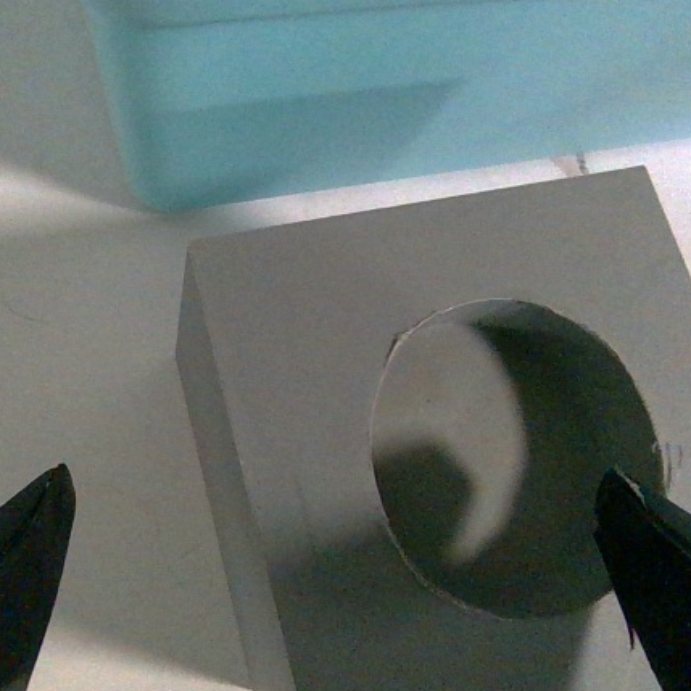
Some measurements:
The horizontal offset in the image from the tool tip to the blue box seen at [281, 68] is 0.2 in left.
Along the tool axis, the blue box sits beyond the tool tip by 2.1 in.
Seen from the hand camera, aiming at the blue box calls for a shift up.
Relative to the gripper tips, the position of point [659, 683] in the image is lower.
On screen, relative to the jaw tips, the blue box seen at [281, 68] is higher.
